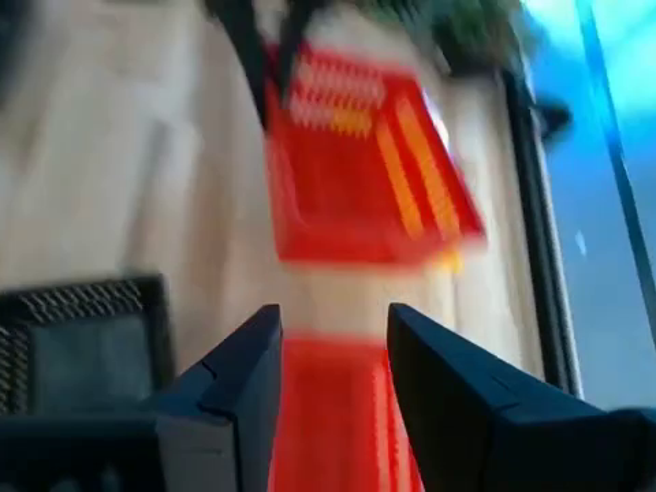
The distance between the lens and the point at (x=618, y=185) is 1940mm.
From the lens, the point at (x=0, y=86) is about 366mm away.
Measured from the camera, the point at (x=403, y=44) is 567mm away.
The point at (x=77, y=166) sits 370mm from the camera.
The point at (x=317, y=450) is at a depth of 356mm.
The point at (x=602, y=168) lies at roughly 1939mm from the camera.
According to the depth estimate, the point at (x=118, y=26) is 435mm from the camera.
